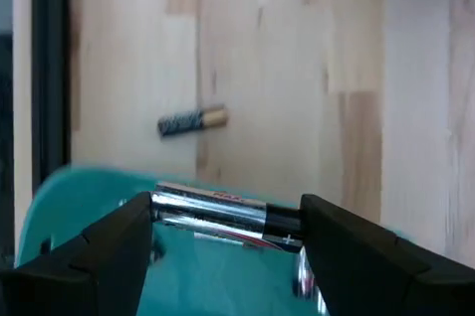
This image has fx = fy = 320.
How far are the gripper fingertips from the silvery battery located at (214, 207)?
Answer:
Approx. 0.5 in
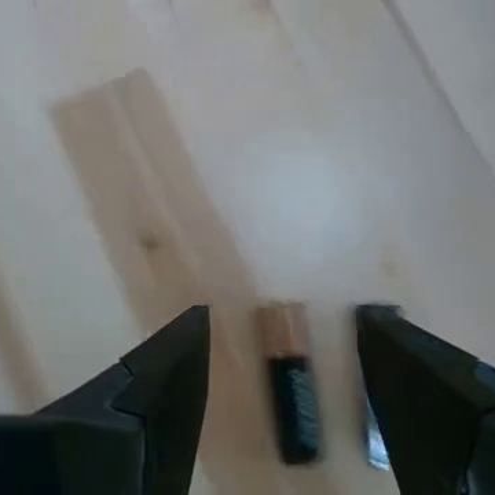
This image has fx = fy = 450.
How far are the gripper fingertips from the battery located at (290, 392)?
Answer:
Approx. 1.4 in
